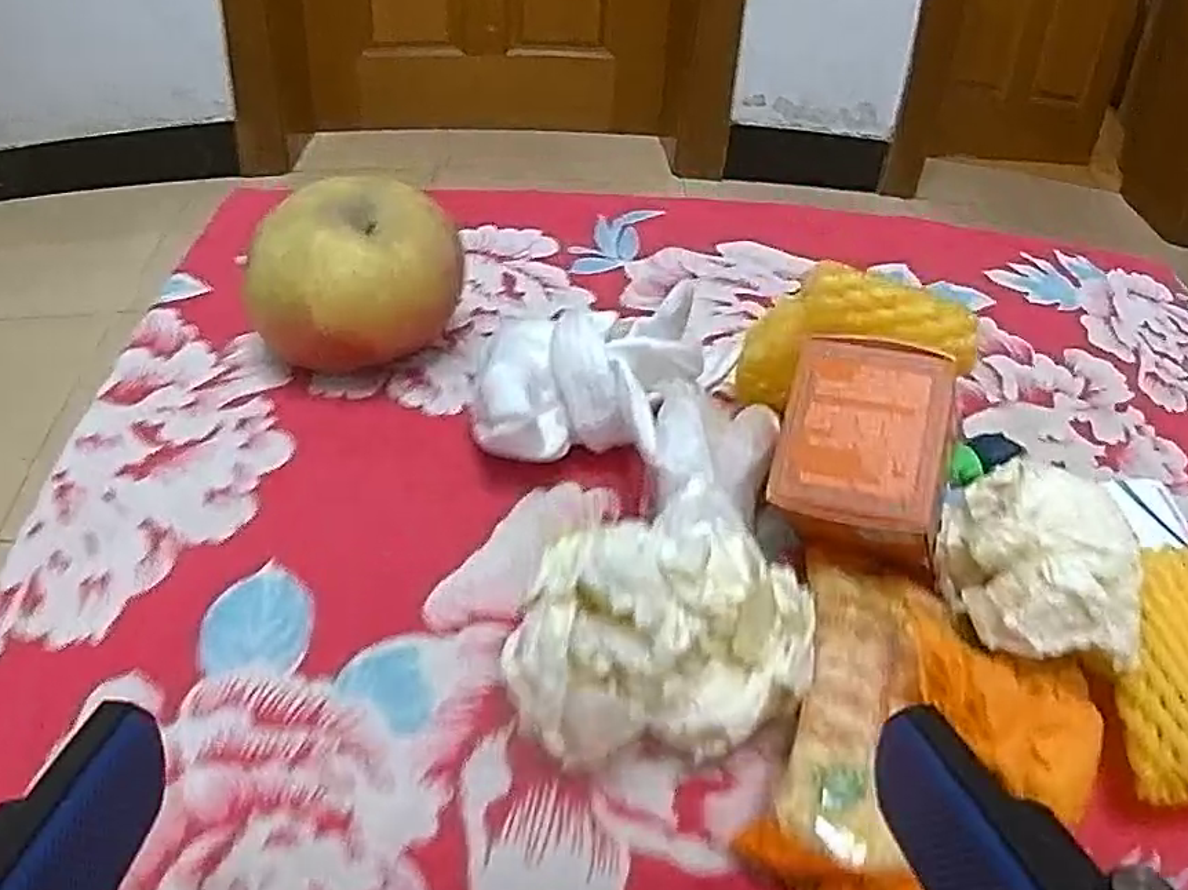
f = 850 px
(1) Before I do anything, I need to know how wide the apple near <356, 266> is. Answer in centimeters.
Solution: 7.4
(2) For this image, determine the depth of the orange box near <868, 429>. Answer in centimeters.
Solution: 20.4
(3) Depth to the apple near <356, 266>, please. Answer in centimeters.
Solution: 25.7
